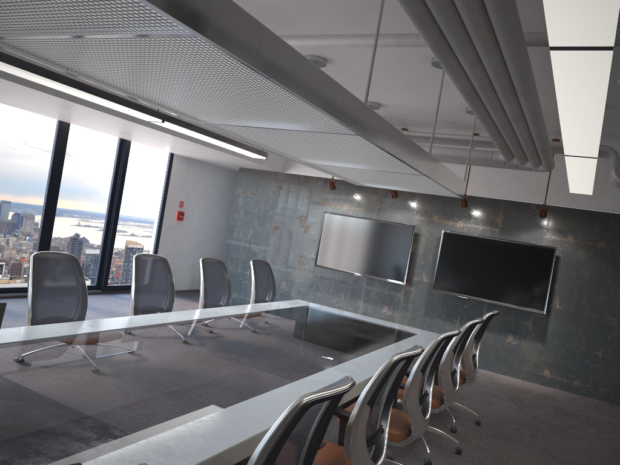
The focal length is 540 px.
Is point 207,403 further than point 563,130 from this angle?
No

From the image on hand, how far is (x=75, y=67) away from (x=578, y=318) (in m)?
7.05

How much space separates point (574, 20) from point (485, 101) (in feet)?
7.71

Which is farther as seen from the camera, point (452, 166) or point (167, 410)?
point (452, 166)

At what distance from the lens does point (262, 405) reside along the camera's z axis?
2676 millimetres

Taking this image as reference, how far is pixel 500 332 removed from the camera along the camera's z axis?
7877mm

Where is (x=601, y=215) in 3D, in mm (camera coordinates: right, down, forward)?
(4013, -238, 7391)

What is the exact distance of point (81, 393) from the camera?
2.45 meters

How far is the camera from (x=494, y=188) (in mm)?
8052

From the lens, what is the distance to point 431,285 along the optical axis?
8382 millimetres

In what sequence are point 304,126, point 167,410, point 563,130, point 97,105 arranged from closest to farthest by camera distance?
point 167,410, point 563,130, point 304,126, point 97,105

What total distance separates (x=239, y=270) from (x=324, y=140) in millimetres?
6380

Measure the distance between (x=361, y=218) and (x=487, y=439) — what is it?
4480mm

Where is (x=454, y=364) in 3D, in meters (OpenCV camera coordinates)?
(1.24, 1.13, 4.60)

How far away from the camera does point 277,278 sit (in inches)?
379

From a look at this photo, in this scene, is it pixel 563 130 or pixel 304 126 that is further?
pixel 304 126

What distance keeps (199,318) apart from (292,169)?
18.0 feet

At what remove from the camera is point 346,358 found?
13.1 feet

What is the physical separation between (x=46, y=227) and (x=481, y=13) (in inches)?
278

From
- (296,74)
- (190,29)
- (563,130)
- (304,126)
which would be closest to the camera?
(190,29)

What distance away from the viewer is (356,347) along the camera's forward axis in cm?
443

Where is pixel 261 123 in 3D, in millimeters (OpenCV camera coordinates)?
(-330, -750, 3683)

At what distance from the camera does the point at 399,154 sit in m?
4.09
